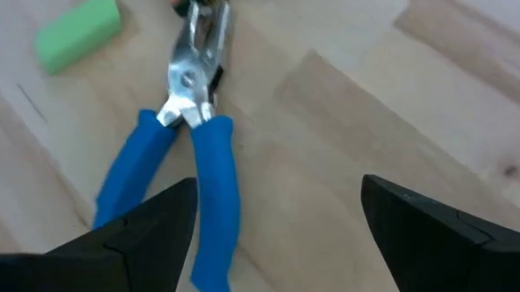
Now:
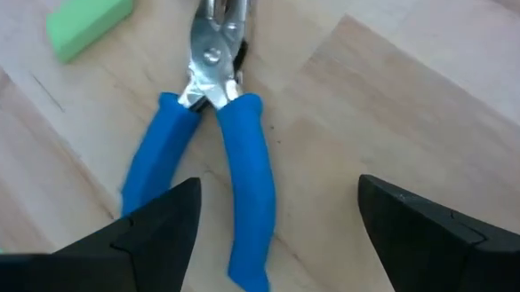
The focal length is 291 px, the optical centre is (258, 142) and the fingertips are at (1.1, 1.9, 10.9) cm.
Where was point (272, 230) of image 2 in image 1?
[236, 240]
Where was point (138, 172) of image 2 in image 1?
[114, 182]
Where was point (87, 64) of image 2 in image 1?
[73, 76]
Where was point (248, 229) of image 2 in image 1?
[212, 239]
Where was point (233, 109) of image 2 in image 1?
[206, 129]
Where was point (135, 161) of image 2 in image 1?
[112, 172]
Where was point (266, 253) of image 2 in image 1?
[229, 261]
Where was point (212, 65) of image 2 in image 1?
[190, 87]
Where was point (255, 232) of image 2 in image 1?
[219, 241]
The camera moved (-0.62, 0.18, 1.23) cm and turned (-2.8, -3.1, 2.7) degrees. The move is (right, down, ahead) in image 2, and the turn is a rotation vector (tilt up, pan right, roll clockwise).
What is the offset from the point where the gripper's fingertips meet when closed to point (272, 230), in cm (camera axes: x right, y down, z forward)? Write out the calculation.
In image 1: (236, 240)
Lens distortion: small
With the camera's turn undone = (236, 240) rotated by (2.8, 3.1, -2.7) degrees = (256, 225)
Parallax in x = 256 - 272 = -16 px
Pixels from centre = 256 - 258 = -2 px
Depth = (focal length * move right - pixels from centre * move ahead) / parallax = (291 * (-0.62) - (-2) * 1.23) / (-16) = (-180.42 - (-2.46)) / (-16) = -177.96 / (-16) = 11.1 cm
Right of the camera = (x - centre x) * depth / focal length = (272 - 258) * 11.1 / 291 = 0.5 cm
Down from the camera = (y - centre y) * depth / focal length = (230 - 142) * 11.1 / 291 = 3.4 cm
Offset = (right, down, depth) - fingertips = (0.5, 3.4, 11.1) - (1.1, 1.9, 10.9) = (-0.6, 1.5, 0.2) cm
If I closed now, would that point be between the fingertips? maybe
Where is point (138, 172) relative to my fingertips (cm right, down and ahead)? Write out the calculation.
In image 1: (114, 182)
Lens distortion: small
With the camera's turn undone = (114, 182) rotated by (2.8, 3.1, -2.7) degrees = (136, 173)
Parallax in x = 136 - 138 = -2 px, too small to triangulate
Depth by eye ≈ 12.3 cm
Right of the camera = (x - centre x) * depth / focal length = (138 - 258) * 12.3 / 291 = -5.1 cm
Down from the camera = (y - centre y) * depth / focal length = (172 - 142) * 12.3 / 291 = 1.3 cm
Offset = (right, down, depth) - fingertips = (-5.1, 1.3, 12.3) - (1.1, 1.9, 10.9) = (-6.2, -0.6, 1.4) cm
If I closed now, would that point be between the fingertips? no
